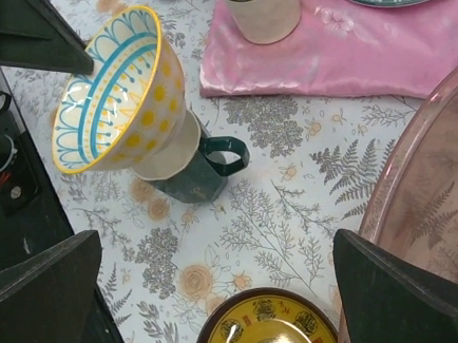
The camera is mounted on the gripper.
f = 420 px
[request] To avoid the dark mug at (x=190, y=170), does the gripper go right or left?
[reply] right
[request] Looking at this image, if the gripper moves 0.39m forward, will the fingertips travel beyond the dark mug at (x=190, y=170)?
[reply] Yes
